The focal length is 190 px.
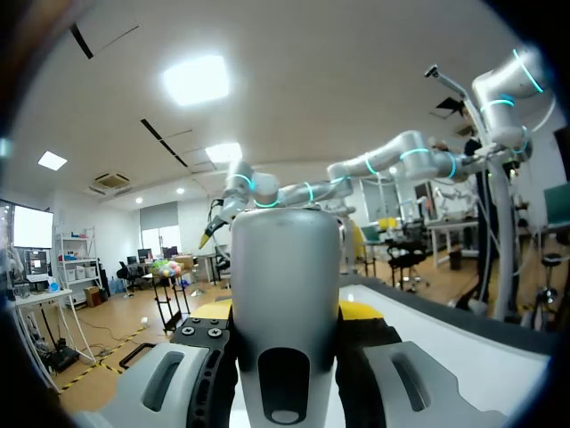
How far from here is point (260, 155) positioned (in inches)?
142.96

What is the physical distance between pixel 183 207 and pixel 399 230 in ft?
18.53

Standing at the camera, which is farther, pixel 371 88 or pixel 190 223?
pixel 190 223

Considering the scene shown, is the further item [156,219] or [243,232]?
[156,219]

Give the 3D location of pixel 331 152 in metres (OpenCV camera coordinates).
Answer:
(0.933, -1.496, 3.923)

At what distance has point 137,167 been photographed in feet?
8.51

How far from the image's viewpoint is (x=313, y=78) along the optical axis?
1703 millimetres

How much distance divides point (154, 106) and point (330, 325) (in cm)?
247.3

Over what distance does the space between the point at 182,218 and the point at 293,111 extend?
398.2cm

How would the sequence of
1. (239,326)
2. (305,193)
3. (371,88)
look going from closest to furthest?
(239,326) < (305,193) < (371,88)

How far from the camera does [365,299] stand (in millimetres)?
525

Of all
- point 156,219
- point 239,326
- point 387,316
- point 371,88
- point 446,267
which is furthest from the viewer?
point 156,219

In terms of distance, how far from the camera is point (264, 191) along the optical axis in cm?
68.3

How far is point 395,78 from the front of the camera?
159.4 cm

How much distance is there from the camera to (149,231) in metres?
4.33

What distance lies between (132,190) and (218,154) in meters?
2.56

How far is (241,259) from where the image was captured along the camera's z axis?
0.252 feet

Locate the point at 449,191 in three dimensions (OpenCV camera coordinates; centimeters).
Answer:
(341.9, -62.8, 293.3)

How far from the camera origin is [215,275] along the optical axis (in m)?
4.59

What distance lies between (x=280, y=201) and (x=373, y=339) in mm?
721

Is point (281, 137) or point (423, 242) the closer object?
point (423, 242)

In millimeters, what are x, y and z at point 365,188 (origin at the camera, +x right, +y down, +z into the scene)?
(2091, -880, 4856)

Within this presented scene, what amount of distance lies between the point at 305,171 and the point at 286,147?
1.38 metres
